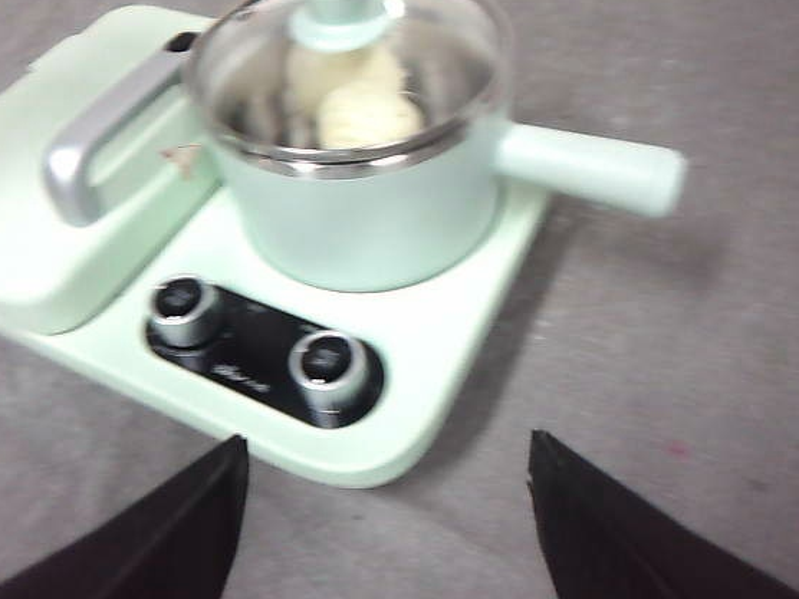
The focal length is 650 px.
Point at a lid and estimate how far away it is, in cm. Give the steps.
Position in the image: (349, 68)
Edges: (188, 60), (503, 60)
Size in pixels = 503 - 188 = 315 px
Real size ~ 15.4 cm
Depth = focal length * real size / size in pixels = 650 * 15.4 / 315 = 31.8 cm
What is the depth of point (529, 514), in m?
0.314
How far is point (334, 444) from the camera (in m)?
0.287
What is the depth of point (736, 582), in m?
0.073
